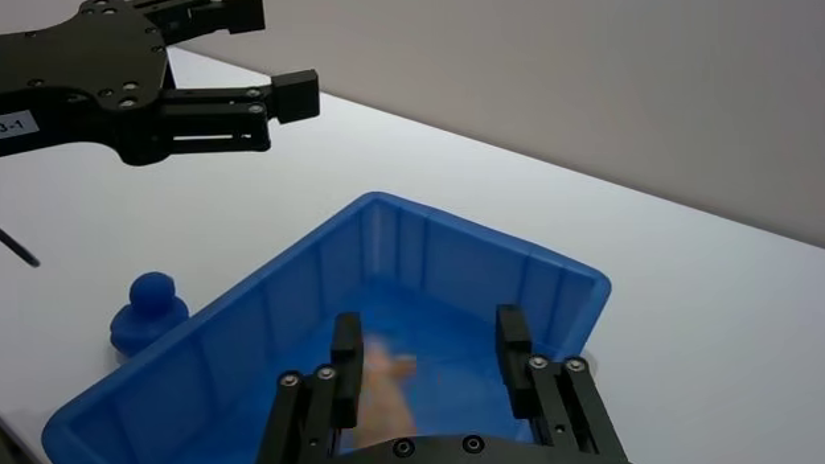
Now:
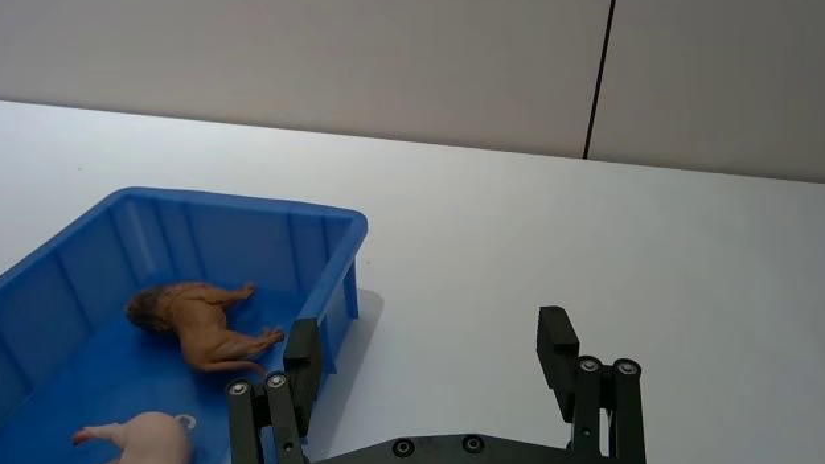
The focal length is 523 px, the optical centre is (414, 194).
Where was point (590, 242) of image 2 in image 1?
out of view
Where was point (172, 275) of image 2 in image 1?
[393, 278]
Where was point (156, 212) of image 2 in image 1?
[397, 220]
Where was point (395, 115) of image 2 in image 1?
[624, 156]
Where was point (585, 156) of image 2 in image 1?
out of view
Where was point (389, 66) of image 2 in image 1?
[631, 106]
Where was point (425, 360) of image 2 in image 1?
[640, 447]
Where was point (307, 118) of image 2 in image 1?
[527, 140]
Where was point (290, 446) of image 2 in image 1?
on the gripper
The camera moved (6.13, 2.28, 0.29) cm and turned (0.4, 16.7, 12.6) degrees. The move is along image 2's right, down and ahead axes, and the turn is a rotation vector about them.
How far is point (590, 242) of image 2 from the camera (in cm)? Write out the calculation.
In image 1: out of view, so can't triangulate
Estimated depth ≈ 42.0 cm
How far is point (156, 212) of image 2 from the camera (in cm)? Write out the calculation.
In image 1: (397, 220)
Lens distortion: small
Corrected for the turn = (397, 220) rotated by (-0.4, -16.7, -12.6) degrees = (247, 246)
Disparity in x = 247 - 156 = 91 px
Pixels from centre = 247 - 414 = -167 px
Depth = (focal length × move right - pixels from centre × move ahead) / disparity = (523 × 6.13 - (-167) × 0.29) / 91 = (3205.99 - (-48.43)) / 91 = 3254.42 / 91 = 35.8 cm
